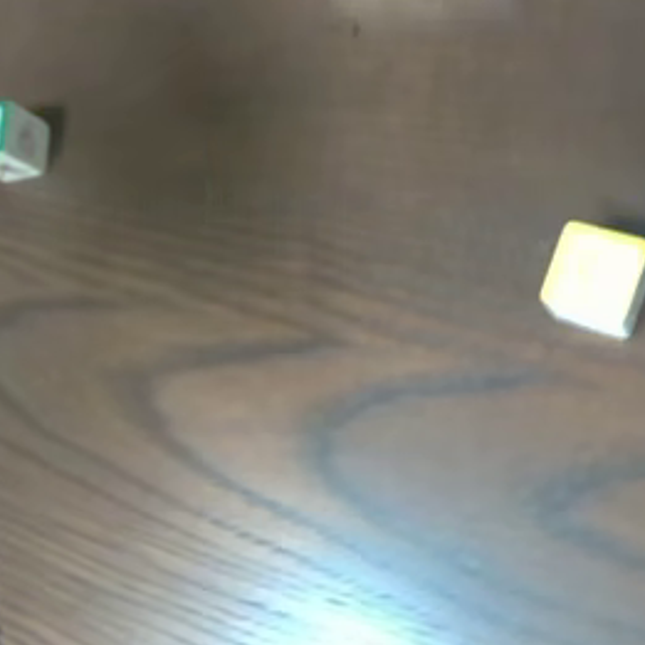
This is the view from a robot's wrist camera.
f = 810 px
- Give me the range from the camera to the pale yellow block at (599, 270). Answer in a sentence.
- Seen from the camera, the pale yellow block at (599, 270) lies at a depth of 26.9 cm.
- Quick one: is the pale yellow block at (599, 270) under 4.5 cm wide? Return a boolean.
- true
